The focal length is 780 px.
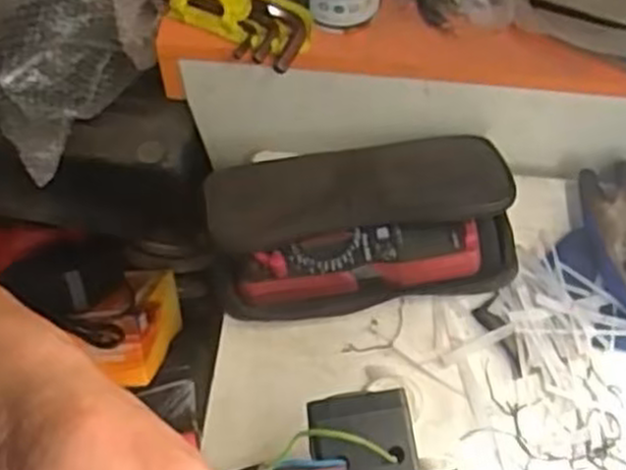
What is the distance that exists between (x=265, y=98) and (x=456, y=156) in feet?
0.55

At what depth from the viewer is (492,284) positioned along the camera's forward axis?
0.61 meters

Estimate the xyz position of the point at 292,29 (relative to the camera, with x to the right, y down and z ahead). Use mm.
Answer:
(-16, -157, 600)

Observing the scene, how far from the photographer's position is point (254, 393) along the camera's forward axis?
594mm

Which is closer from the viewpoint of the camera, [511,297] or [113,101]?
[511,297]

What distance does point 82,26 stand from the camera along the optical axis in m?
0.64

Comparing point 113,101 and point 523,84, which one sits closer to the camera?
point 523,84

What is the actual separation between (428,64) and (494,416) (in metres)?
0.27

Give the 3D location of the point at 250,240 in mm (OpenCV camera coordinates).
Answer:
(-47, 4, 583)

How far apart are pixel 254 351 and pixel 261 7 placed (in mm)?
270

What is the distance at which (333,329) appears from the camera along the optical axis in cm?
60.8

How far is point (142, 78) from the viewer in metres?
0.72

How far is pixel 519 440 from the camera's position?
567 millimetres

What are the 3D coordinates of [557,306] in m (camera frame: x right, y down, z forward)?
(0.190, 0.055, 0.602)

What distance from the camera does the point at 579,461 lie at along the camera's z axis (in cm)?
55.8

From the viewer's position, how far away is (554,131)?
647 millimetres

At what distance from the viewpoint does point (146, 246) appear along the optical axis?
938mm

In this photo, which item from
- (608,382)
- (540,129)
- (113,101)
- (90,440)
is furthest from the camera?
(113,101)

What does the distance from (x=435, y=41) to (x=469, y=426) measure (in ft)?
0.97

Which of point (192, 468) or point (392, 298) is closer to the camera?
point (192, 468)

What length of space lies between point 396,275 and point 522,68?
18.7cm

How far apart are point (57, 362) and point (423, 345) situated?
15.13 inches

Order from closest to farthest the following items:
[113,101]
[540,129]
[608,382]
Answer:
[608,382] < [540,129] < [113,101]
